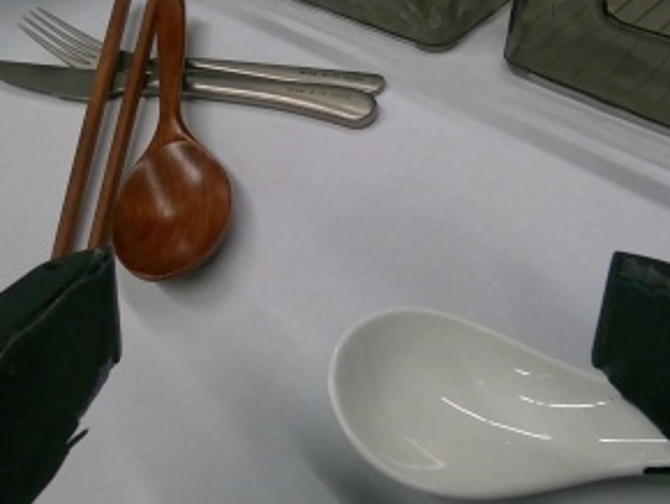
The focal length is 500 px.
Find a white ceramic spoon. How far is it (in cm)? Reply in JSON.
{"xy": [463, 410], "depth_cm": 11.7}
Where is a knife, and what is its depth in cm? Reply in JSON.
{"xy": [47, 77], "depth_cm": 25.7}
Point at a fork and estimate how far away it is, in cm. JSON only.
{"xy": [278, 68], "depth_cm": 22.8}
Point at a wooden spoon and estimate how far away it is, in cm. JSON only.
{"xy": [172, 202], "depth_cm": 16.8}
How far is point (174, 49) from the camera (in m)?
0.234
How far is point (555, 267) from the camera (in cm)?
14.5
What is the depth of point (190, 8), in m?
0.291
